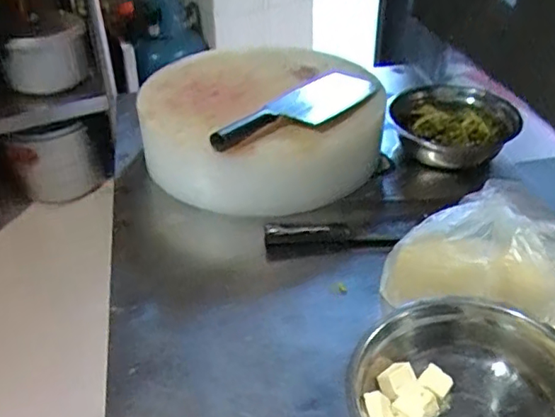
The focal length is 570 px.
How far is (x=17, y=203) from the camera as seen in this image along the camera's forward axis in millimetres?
2339

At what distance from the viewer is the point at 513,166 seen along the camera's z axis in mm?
890

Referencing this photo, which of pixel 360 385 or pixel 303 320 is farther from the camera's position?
pixel 303 320

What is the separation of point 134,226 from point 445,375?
44.4 cm

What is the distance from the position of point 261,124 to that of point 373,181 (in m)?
0.19

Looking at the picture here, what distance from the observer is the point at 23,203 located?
2.34m

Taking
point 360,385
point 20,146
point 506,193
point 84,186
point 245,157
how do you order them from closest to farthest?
point 360,385 → point 506,193 → point 245,157 → point 20,146 → point 84,186

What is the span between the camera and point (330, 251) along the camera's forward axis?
749 mm

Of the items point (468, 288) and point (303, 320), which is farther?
point (303, 320)

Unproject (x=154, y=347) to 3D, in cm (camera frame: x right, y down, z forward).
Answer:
(-13.3, 15.0, 61.8)

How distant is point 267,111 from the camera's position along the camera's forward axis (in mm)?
794

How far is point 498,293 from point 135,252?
0.44 m

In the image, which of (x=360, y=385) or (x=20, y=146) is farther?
(x=20, y=146)

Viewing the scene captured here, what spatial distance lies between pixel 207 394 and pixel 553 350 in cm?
31.8

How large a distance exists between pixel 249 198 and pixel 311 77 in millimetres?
253

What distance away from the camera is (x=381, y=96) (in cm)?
85.6

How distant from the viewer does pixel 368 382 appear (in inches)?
20.97

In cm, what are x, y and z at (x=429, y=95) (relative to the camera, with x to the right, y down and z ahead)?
(25.1, -18.7, 94.1)

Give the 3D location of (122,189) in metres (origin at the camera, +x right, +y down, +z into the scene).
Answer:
(-0.224, -0.027, 0.820)

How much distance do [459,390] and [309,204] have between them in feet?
1.21

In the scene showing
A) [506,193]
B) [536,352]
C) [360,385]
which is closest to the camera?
[536,352]

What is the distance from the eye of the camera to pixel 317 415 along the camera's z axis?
0.54m

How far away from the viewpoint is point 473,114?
925 mm
